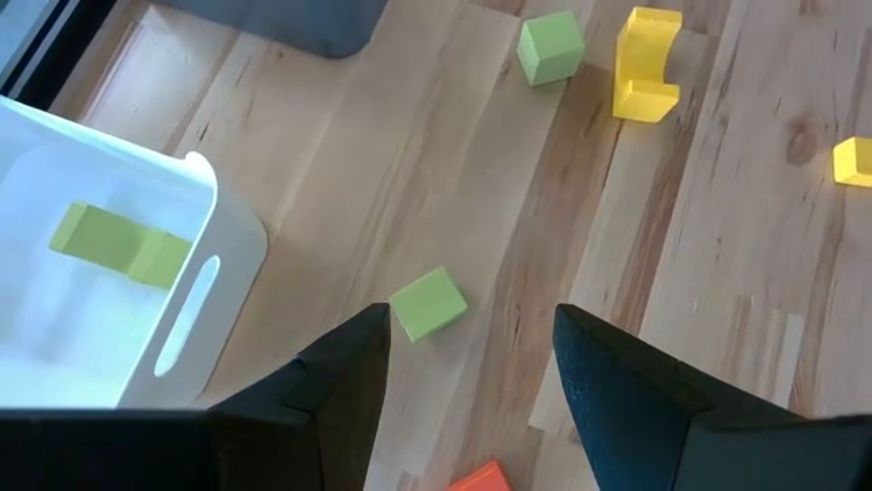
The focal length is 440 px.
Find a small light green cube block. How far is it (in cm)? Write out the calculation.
Pixel: (428, 304)
Edge pixels: (401, 321), (457, 287)
Size in the image = sqrt((457 - 401)^2 + (321 - 287)^2) = 66 px
Real size ≈ 3.6 cm
Depth = focal length * real size / size in the image = 440 * 3.6 / 66 = 24.0 cm
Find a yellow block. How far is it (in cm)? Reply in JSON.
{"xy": [646, 97], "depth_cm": 26.2}
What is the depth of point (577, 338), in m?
0.092
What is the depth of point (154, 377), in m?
0.196
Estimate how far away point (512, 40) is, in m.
0.302
